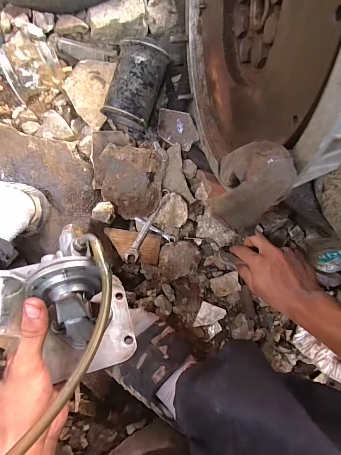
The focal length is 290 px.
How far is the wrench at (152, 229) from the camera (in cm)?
50.5
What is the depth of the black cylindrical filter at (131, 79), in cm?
46.7
